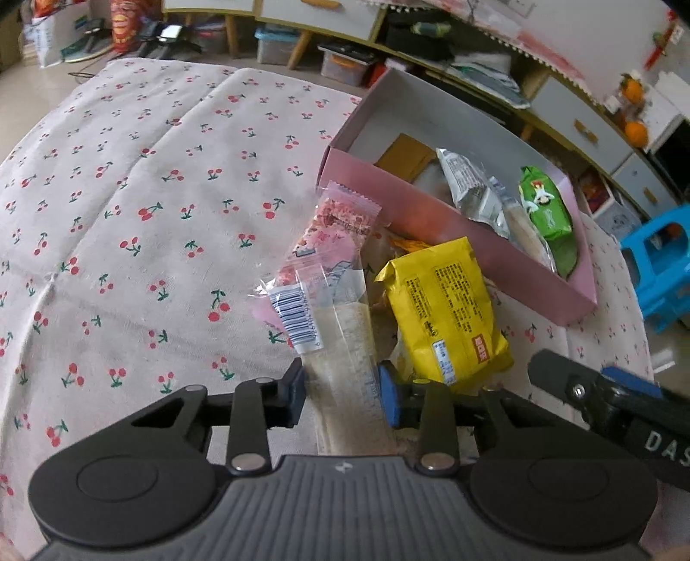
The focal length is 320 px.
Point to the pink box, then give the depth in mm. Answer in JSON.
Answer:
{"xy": [431, 216], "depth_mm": 200}

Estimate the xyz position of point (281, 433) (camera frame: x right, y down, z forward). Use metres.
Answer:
(-0.030, 0.070, 0.149)

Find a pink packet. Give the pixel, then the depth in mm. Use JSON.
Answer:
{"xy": [334, 229], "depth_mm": 183}

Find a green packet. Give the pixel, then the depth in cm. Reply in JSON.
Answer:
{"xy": [546, 205], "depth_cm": 25.0}

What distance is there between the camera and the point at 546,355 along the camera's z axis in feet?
0.428

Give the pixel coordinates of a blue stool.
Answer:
[660,259]

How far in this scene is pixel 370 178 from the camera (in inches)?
7.59

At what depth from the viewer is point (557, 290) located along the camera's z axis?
21.1cm

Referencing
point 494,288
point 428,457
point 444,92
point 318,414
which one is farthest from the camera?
point 444,92

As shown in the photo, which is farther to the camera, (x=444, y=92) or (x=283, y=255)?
(x=444, y=92)

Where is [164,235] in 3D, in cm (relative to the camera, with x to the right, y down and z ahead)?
(-11.2, -3.7, 17.9)

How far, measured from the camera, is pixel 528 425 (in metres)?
0.075

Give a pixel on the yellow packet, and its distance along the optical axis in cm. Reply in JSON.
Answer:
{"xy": [444, 309], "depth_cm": 15.7}

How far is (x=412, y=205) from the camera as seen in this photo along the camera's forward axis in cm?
19.9

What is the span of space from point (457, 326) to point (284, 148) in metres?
0.190

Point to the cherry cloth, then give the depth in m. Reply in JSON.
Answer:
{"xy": [130, 207], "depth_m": 0.180}

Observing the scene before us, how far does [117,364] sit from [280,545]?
0.490ft

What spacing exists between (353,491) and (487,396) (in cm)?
5.3

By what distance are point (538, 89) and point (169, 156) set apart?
3.476 feet

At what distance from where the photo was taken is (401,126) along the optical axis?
298 millimetres

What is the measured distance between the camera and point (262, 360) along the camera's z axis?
16.2 cm

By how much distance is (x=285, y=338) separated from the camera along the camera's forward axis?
0.171m

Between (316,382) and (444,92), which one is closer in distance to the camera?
(316,382)
